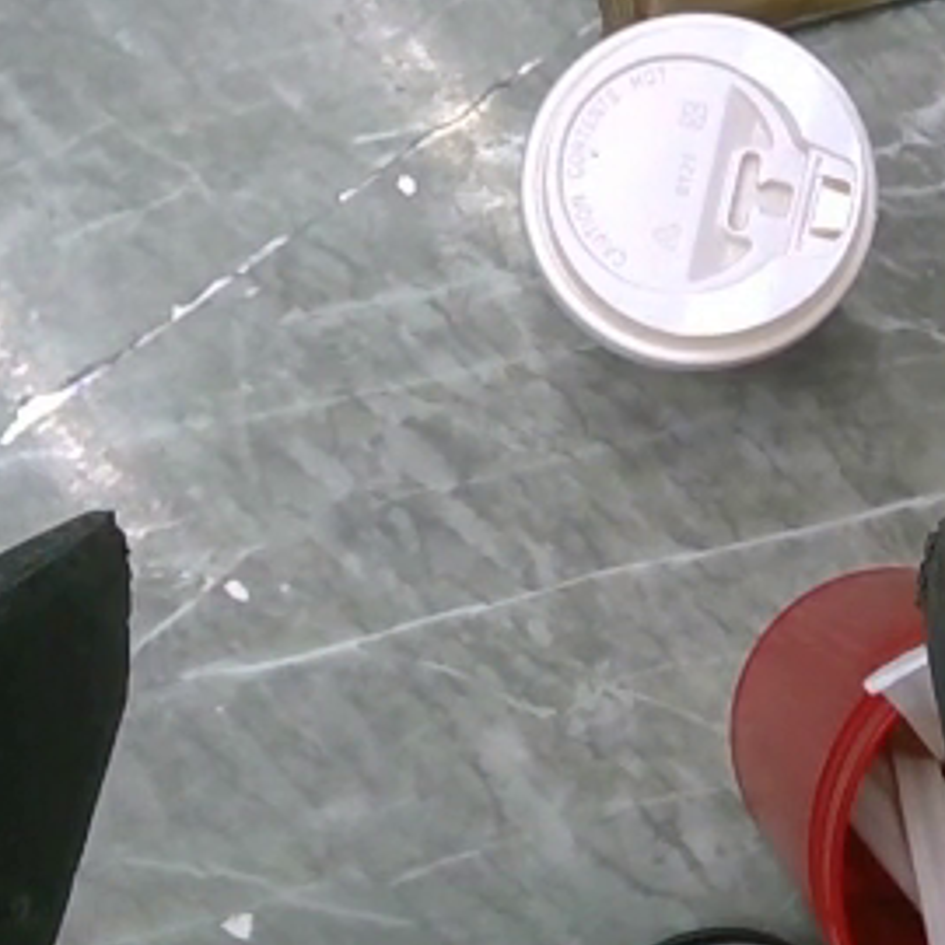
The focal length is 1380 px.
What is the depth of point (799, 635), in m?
0.407
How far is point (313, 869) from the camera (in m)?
0.441
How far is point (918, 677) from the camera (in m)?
0.283
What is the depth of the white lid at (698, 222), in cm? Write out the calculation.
Real size ≈ 8.7 cm
Edges: (698, 15), (698, 365)
Size in the image = 365 - 15 = 350 px
Distance from the camera = focal length · real size / size in the image = 1380 · 8.7 / 350 = 34.3 cm
